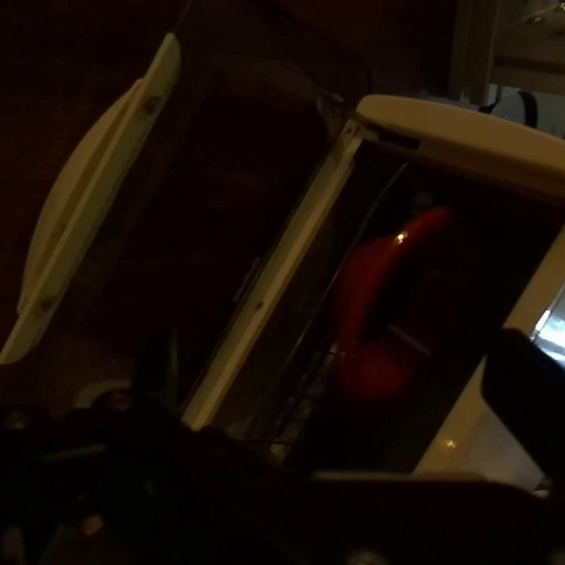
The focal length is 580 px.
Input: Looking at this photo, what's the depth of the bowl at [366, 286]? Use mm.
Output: Approximately 357 millimeters.
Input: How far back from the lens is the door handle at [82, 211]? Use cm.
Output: Approximately 30.1 centimeters.
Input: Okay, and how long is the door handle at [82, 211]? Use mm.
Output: Approximately 202 millimeters.
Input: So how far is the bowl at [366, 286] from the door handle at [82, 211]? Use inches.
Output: Approximately 6.9 inches.
